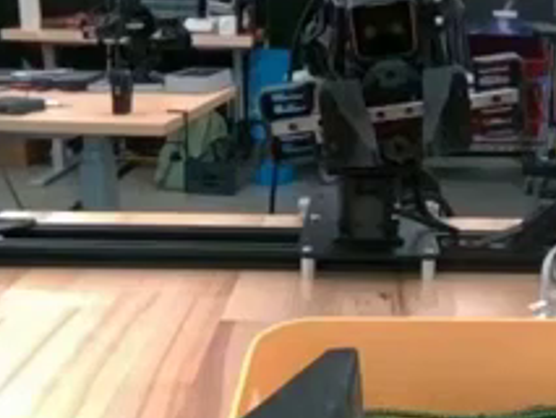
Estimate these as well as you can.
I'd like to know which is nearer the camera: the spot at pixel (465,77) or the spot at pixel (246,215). the spot at pixel (465,77)
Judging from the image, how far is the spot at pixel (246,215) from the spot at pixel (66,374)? 0.357 m
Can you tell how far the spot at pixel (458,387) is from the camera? 0.449 m
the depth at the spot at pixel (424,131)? 0.567 m
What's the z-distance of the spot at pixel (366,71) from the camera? 0.591 m
